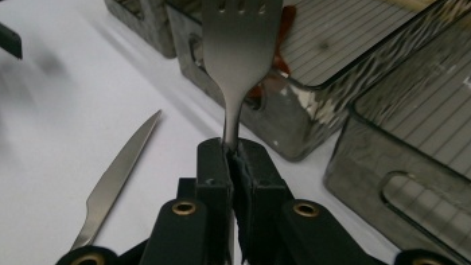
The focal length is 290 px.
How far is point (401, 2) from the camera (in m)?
0.32
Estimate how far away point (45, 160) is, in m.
0.25
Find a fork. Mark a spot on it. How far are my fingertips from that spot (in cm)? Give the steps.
Where the fingertips would meet: at (222, 156), depth: about 11.2 cm
Fork: at (241, 19), depth: about 9.0 cm
Forward = object depth - fingertip depth = 9.0 - 11.2 = -2.2 cm
Right of the fingertips: about 0.4 cm
Down from the fingertips: about -4.4 cm
Total distance = sqrt(forward^2 + right^2 + down^2) = sqrt((-2.2)^2 + 0.4^2 + (-4.4)^2) = 4.9 cm
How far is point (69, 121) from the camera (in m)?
0.27
